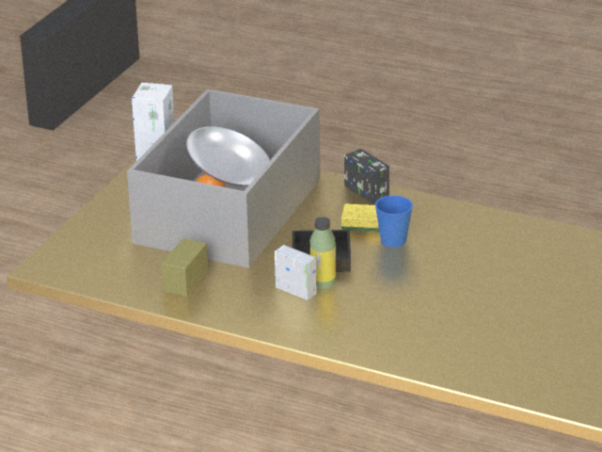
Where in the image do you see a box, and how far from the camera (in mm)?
[366, 175], 4032 mm

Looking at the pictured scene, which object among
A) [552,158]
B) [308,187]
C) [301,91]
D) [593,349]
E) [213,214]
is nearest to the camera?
[593,349]

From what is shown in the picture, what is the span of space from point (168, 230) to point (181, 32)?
2.60 m

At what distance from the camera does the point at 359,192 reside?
4.07 m

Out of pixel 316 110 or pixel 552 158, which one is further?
pixel 552 158

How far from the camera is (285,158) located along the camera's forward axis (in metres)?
3.92

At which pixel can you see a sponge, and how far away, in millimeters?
(359, 217), 3949 millimeters

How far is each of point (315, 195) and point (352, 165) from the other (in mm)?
102

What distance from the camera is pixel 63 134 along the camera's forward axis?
5801 mm

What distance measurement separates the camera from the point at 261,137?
4.14m

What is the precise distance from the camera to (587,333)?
3.63 metres

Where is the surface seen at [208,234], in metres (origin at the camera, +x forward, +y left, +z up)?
(3.844, 0.185, -0.016)

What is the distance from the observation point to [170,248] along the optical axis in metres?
3.90

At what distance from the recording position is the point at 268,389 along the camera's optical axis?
4676 mm

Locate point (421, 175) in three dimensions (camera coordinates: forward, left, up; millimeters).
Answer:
(5549, -348, 145)

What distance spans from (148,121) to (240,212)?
1.285 ft

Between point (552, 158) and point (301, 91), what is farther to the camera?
point (301, 91)

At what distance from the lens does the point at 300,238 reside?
12.845ft

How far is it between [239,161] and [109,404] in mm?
894
